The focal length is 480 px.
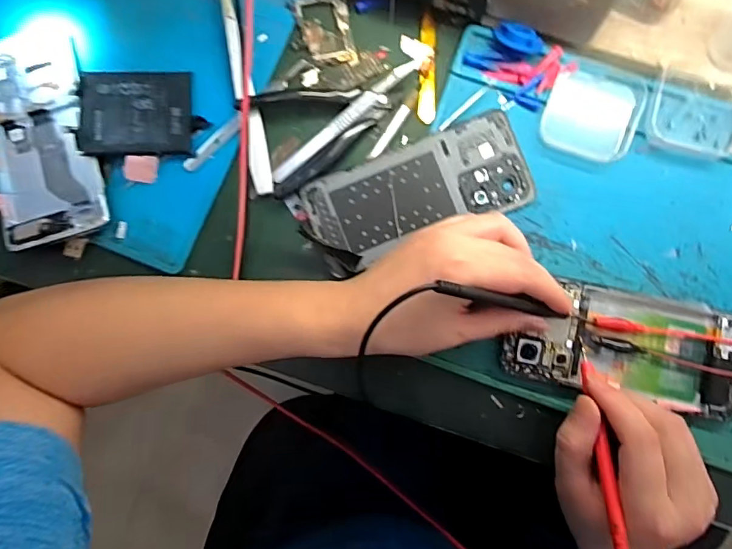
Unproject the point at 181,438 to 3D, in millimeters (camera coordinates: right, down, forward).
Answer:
(-407, 365, 1082)

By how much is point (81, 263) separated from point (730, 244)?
0.465 meters

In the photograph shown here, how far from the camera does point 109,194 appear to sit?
360 mm

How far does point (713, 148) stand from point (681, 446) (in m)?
0.209

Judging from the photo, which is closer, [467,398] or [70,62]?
[467,398]

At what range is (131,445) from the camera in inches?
40.14

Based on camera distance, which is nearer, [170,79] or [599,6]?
[599,6]

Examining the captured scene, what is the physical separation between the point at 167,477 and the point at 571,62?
3.609 feet

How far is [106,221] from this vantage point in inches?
13.98

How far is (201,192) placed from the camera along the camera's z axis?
36.1cm

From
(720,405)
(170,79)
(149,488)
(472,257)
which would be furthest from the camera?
(149,488)

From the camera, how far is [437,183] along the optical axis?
1.120 feet

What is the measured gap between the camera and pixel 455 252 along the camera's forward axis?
269mm

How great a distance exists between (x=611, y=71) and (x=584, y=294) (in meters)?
0.165

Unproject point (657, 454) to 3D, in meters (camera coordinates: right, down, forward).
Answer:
(0.160, 0.099, 0.253)

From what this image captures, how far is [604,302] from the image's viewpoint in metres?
0.321

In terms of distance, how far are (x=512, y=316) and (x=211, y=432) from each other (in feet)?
3.260

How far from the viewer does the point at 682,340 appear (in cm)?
31.4

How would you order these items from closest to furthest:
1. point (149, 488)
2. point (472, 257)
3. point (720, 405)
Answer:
point (472, 257), point (720, 405), point (149, 488)

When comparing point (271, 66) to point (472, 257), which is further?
point (271, 66)

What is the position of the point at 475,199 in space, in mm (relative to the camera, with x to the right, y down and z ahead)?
(80, -54, 341)

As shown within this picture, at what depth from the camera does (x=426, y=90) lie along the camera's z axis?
35.8cm

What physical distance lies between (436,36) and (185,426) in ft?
3.282
